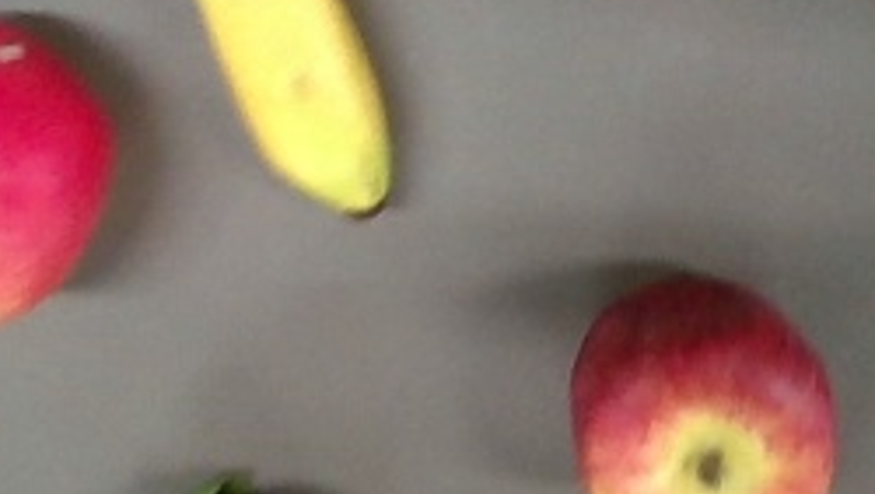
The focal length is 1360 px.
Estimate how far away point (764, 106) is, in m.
0.374
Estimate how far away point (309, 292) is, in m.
0.392
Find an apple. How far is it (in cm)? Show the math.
Location: (705, 422)
Opposite edges: (572, 427), (834, 427)
Size in the image = 834 - 572 = 262 px
True size ~ 6.4 cm
Distance from the camera = focal length * true size / size in the image = 1360 * 6.4 / 262 = 33.2 cm
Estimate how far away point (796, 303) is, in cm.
38.5
